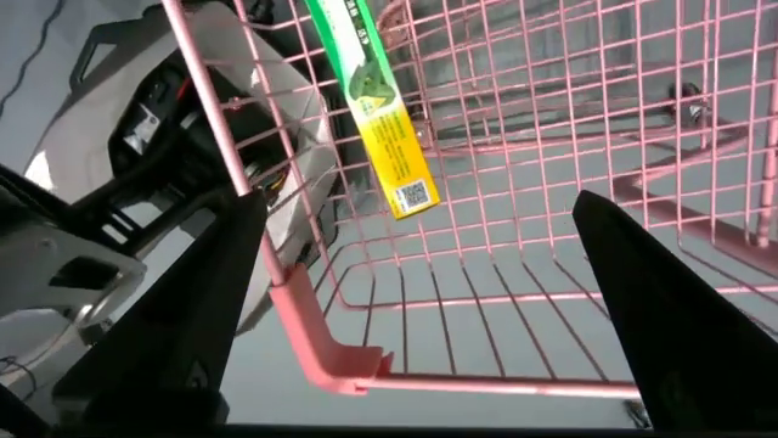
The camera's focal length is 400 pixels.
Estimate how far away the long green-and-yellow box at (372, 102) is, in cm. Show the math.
Real size: about 3.2 cm
Endpoints: (350, 111), (399, 92)
Apparent size = sqrt((399 - 350)^2 + (111 - 92)^2) = 53 px
Distance = focal length * real size / apparent size = 400 * 3.2 / 53 = 24.2 cm
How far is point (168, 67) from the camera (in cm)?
73.2
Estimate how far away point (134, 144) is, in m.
0.828
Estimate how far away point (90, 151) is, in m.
0.805
